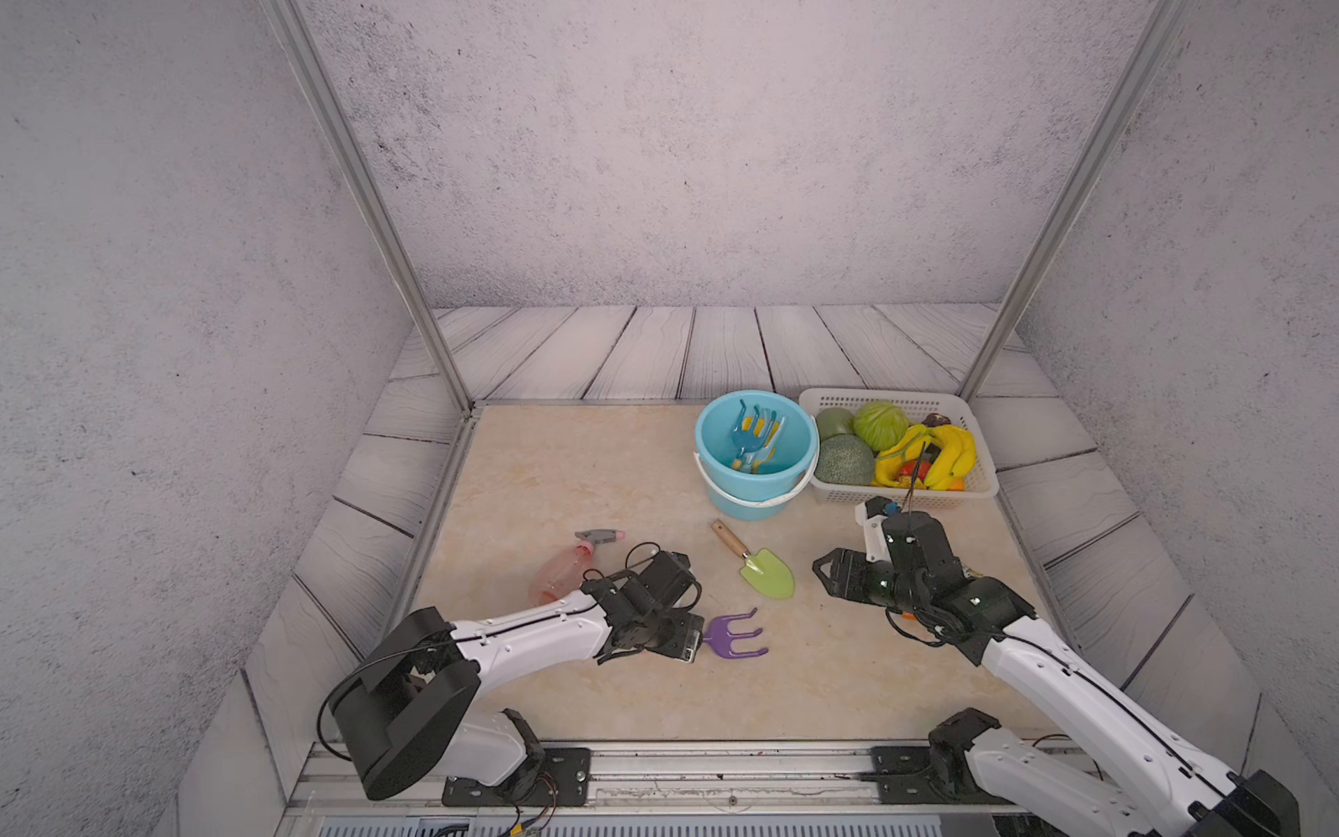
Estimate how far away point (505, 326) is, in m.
1.12
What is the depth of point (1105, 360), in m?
0.85
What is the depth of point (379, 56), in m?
0.76
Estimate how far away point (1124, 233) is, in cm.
81.3
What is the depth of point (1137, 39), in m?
0.75
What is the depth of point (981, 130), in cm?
83.9
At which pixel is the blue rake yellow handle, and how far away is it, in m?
(757, 427), 1.013 m
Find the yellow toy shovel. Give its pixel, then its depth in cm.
(772, 440), 100.4 cm
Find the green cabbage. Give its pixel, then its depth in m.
(879, 425), 0.999 m
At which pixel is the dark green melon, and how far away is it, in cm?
(842, 460), 97.3 cm
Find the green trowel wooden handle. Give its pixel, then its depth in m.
(765, 575), 0.948 m
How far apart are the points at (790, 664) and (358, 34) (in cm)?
113.2
